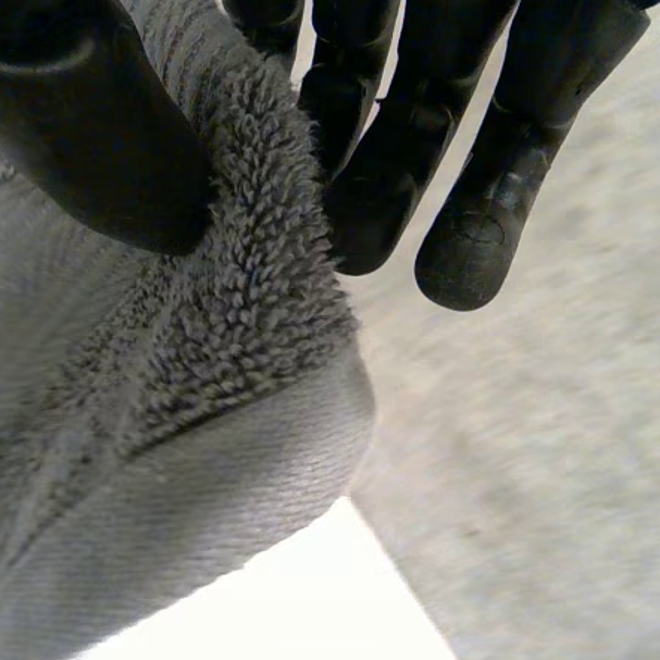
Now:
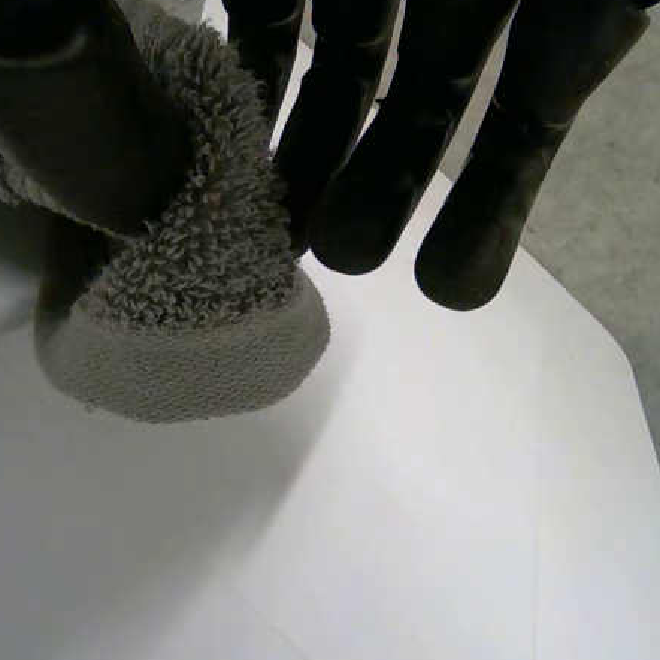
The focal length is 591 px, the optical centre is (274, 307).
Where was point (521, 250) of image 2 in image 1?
[444, 653]
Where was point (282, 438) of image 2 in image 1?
out of view
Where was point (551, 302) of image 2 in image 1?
out of view
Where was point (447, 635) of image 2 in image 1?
out of view
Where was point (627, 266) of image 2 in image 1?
out of view
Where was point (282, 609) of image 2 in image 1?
out of view
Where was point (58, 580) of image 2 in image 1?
out of view
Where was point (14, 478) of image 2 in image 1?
out of view
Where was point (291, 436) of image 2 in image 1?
out of view
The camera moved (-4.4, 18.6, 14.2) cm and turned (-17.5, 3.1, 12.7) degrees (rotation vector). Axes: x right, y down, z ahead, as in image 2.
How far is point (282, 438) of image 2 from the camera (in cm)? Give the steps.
Same point in image 1: out of view, so can't triangulate
Depth ≈ 19.7 cm
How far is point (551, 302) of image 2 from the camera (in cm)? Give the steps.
Same point in image 1: out of view, so can't triangulate
Depth ≈ 53.5 cm
